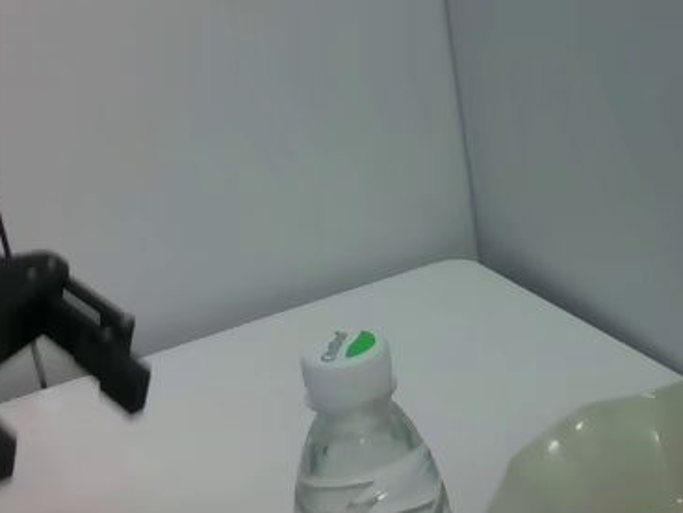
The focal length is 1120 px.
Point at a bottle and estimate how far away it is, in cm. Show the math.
Pixel: (368, 480)
Edge pixels: (295, 483), (436, 465)
Apparent span = sqrt((436 - 295)^2 + (483 - 465)^2) = 142 px
True span: about 5.2 cm
Depth = focal length * true span / apparent span = 1120 * 5.2 / 142 = 41.0 cm
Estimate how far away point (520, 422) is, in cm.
68.5
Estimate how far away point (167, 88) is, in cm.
82.7
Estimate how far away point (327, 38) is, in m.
0.876
